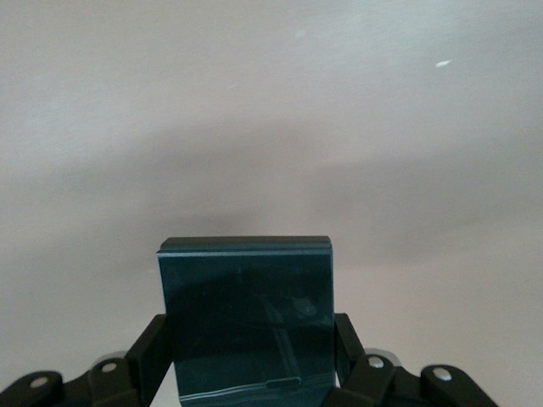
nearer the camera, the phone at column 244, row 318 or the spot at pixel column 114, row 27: the phone at column 244, row 318
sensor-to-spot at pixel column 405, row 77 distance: 224 mm
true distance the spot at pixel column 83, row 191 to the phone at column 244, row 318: 196 mm
